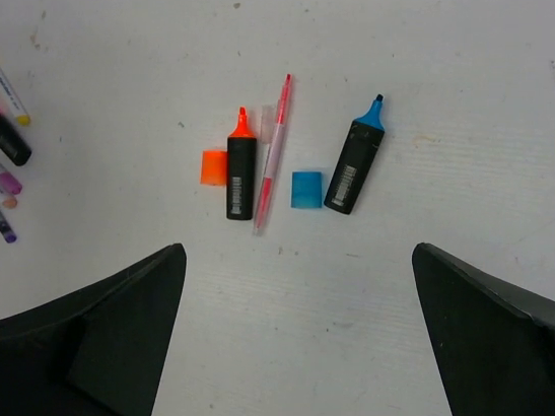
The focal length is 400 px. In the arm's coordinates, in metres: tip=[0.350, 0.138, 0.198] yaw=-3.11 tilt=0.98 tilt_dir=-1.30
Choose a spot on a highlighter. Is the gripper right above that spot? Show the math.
Highlighter: at (240, 143)
Going straight down, the gripper lands at: (378, 221)
Offset right in the picture ≈ -0.115 m
Offset up in the picture ≈ 0.067 m
Picture right, in the arm's axes = (cos(yaw), sin(yaw)) = (cos(-3.11), sin(-3.11)) = (-1.000, -0.032)
Picture up, in the arm's axes = (-sin(yaw), cos(yaw)) = (0.032, -1.000)
Move = offset right * picture right + offset up * picture up = -0.115 * (-1.000, -0.032) + 0.067 * (0.032, -1.000) = (0.117, -0.063) m
New position = tip + move = (0.350, 0.138) + (0.117, -0.063) = (0.467, 0.075) m
Length of the move = sqrt(0.117^2 + (-0.063)^2) = 0.133 m
Lined up (within 0.02 m)? 0.133 >= 0.02, so no
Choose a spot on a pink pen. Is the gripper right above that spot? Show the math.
Pink pen: at (272, 161)
Going straight down, the gripper lands at: (378, 221)
Offset right in the picture ≈ -0.089 m
Offset up in the picture ≈ 0.051 m
Picture right, in the arm's axes = (cos(yaw), sin(yaw)) = (cos(-3.11), sin(-3.11)) = (-1.000, -0.032)
Picture up, in the arm's axes = (-sin(yaw), cos(yaw)) = (0.032, -1.000)
Move = offset right * picture right + offset up * picture up = -0.089 * (-1.000, -0.032) + 0.051 * (0.032, -1.000) = (0.091, -0.048) m
New position = tip + move = (0.350, 0.138) + (0.091, -0.048) = (0.441, 0.090) m
Length of the move = sqrt(0.091^2 + (-0.048)^2) = 0.103 m
Lined up (within 0.02 m)? 0.103 >= 0.02, so no
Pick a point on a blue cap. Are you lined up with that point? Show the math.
Blue cap: at (306, 182)
Going straight down, the gripper lands at: (378, 221)
Offset right in the picture ≈ -0.057 m
Offset up in the picture ≈ 0.032 m
Picture right, in the arm's axes = (cos(yaw), sin(yaw)) = (cos(-3.11), sin(-3.11)) = (-1.000, -0.032)
Picture up, in the arm's axes = (-sin(yaw), cos(yaw)) = (0.032, -1.000)
Move = offset right * picture right + offset up * picture up = -0.057 * (-1.000, -0.032) + 0.032 * (0.032, -1.000) = (0.058, -0.030) m
New position = tip + move = (0.350, 0.138) + (0.058, -0.030) = (0.408, 0.108) m
Length of the move = sqrt(0.058^2 + (-0.030)^2) = 0.065 m
Lined up (within 0.02 m)? 0.065 >= 0.02, so no
